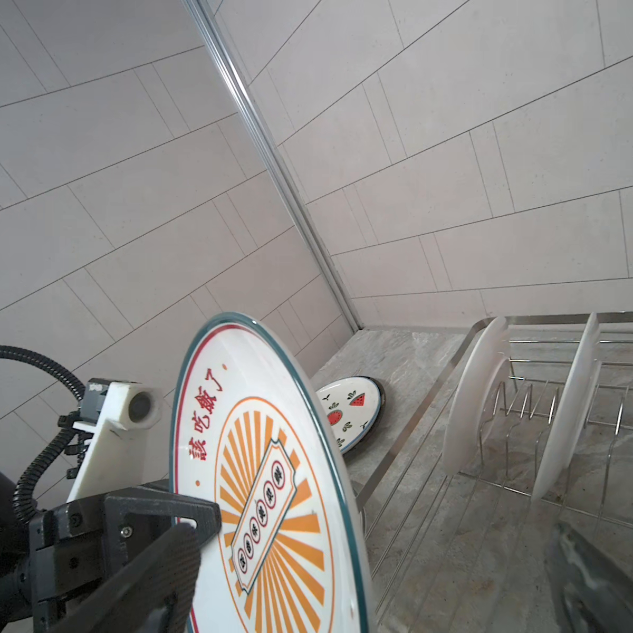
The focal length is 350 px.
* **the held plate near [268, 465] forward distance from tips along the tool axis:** 2.6 inches
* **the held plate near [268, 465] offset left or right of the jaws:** left by 1.7 inches
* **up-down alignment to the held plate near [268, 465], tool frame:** down by 1.6 inches
